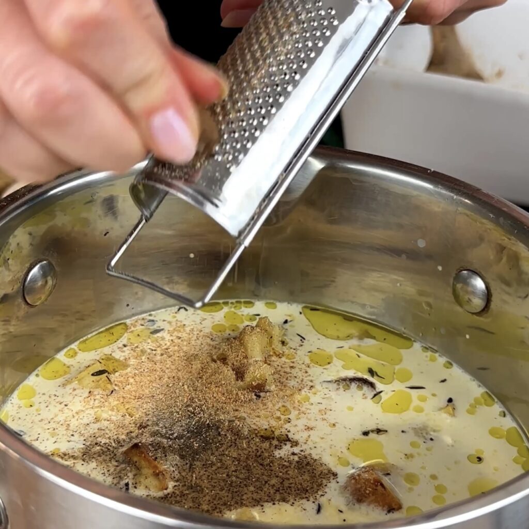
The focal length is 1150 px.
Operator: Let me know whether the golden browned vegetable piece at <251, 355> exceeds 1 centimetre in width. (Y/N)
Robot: Y.
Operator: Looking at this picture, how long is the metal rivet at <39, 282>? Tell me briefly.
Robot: In real life, the metal rivet at <39, 282> is about 1.4 centimetres long.
